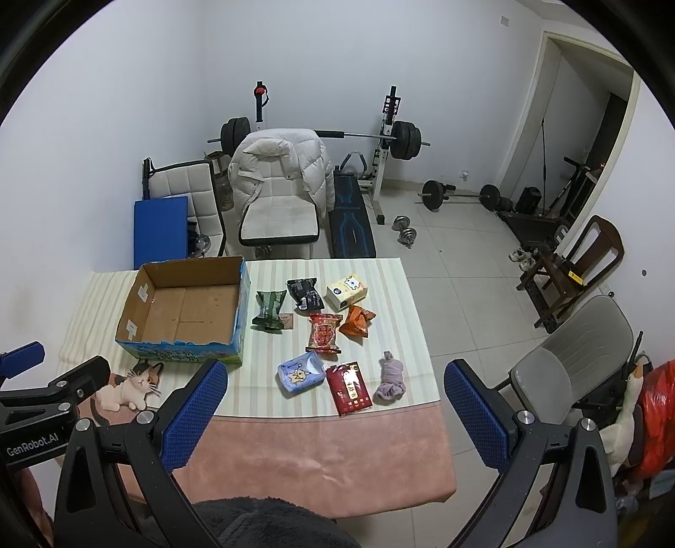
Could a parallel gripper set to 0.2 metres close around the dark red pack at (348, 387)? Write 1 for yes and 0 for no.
1
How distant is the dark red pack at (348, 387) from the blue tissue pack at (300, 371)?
0.11 metres.
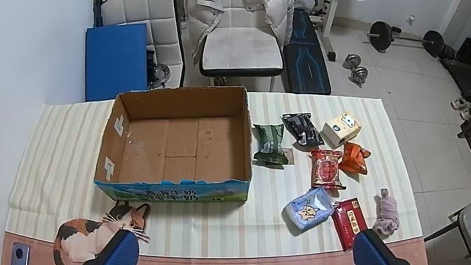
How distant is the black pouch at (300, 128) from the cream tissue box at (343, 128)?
0.11 metres.
